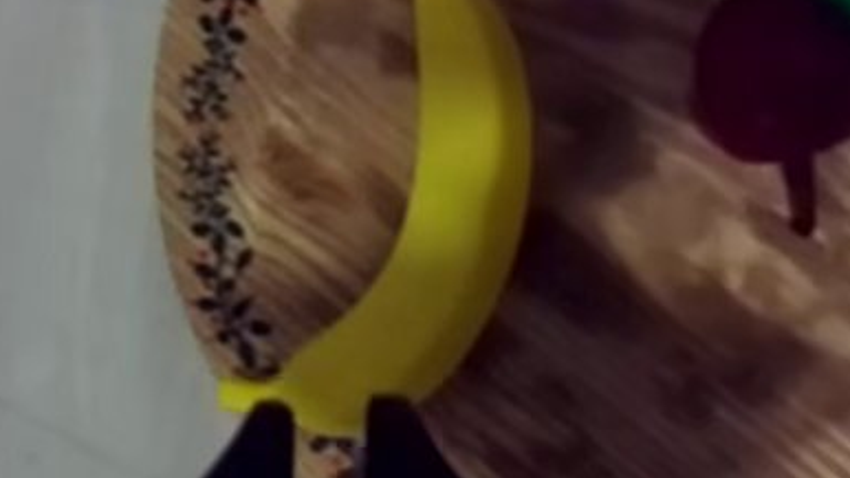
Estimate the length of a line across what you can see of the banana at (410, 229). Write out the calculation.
Physical span ≈ 12.9 cm
Opposite edges: (314, 434), (508, 24)
Span in the image = √((508 − 314)² + (434 − 24)²) = 454 px
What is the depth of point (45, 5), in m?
0.311
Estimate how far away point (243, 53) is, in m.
0.272
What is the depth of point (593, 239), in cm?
24.0
